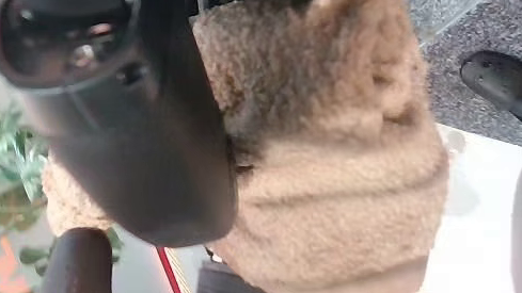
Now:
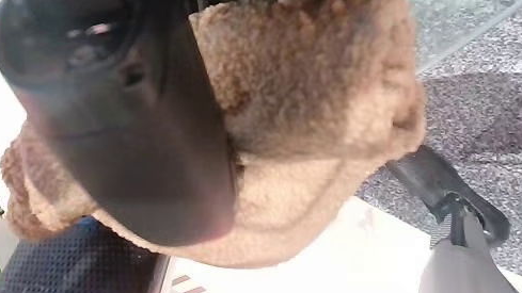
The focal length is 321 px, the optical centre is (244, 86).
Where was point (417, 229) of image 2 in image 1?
[509, 143]
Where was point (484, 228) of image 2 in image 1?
out of view
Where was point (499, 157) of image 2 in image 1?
out of view
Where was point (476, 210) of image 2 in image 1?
out of view
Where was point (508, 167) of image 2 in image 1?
out of view
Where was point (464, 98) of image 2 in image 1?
out of view
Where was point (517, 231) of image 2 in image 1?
out of view
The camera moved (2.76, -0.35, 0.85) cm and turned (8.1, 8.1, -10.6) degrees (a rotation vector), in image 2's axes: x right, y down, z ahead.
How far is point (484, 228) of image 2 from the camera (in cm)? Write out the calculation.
Match in image 1: out of view, so can't triangulate
Depth ≈ 44.2 cm
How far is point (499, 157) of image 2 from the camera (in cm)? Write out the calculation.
Match in image 1: out of view, so can't triangulate
Depth ≈ 45.9 cm
